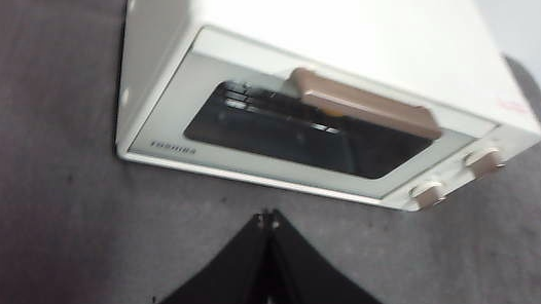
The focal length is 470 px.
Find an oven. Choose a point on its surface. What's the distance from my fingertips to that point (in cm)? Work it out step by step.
Where the fingertips would meet: at (271, 243), depth ≈ 12.3 cm
Oven: at (323, 80), depth ≈ 32.9 cm
Ahead = object depth − fingertip depth = 32.9 − 12.3 = 20.6 cm
Right of the fingertips ≈ 3.8 cm
Down from the fingertips ≈ -6.5 cm
Straight-line distance = √(ahead² + right² + down²) = √(20.6² + 3.8² + (-6.5)²) = 21.9 cm
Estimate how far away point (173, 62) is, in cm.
31.3
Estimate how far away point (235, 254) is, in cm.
10.1
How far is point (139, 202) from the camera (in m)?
0.414
